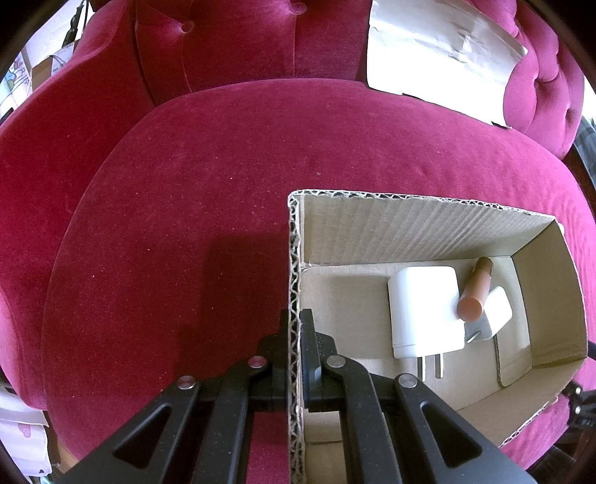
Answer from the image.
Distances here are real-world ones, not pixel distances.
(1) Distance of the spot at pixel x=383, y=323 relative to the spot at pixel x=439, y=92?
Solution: Measured point to point, the spot at pixel x=439, y=92 and the spot at pixel x=383, y=323 are 36.5 centimeters apart.
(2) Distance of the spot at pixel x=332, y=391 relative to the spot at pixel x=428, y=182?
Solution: Measured point to point, the spot at pixel x=428, y=182 and the spot at pixel x=332, y=391 are 19.1 centimeters apart.
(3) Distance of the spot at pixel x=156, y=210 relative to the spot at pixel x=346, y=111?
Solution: Measured point to point, the spot at pixel x=346, y=111 and the spot at pixel x=156, y=210 are 22.7 centimeters apart.
